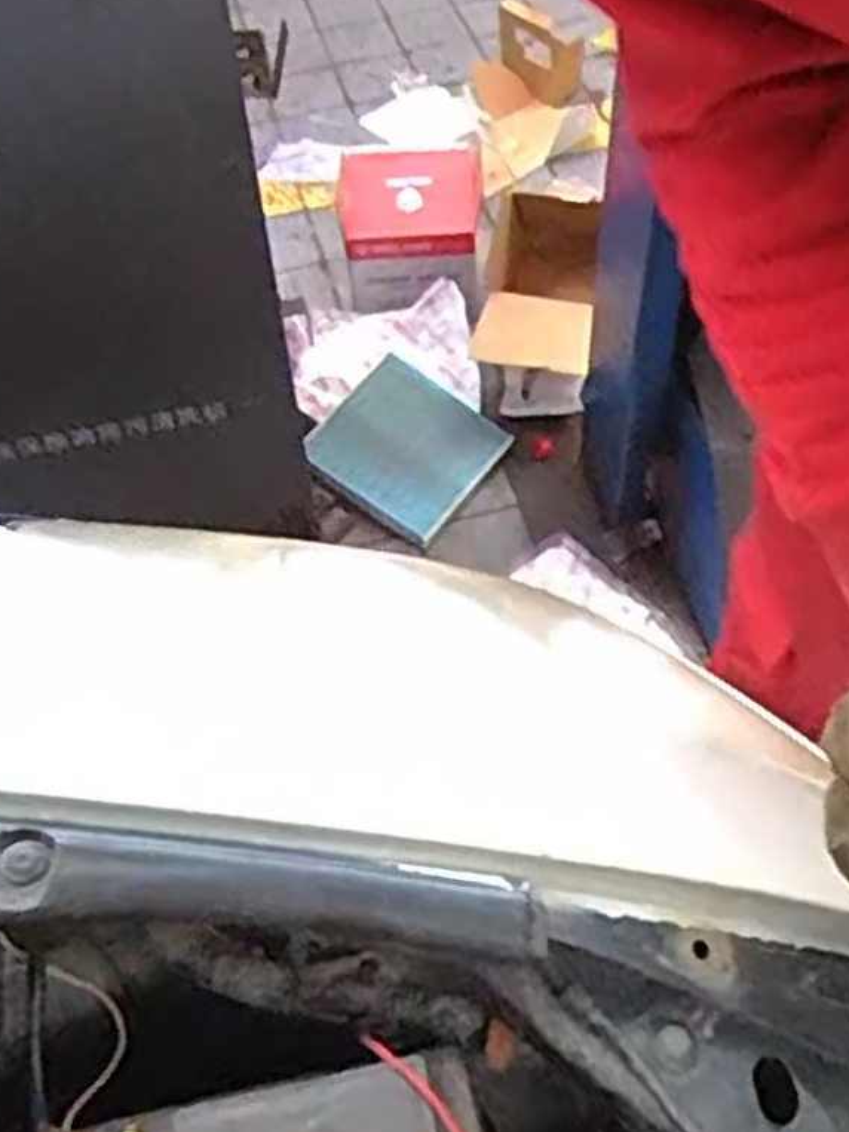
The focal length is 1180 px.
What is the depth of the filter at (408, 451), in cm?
169.3
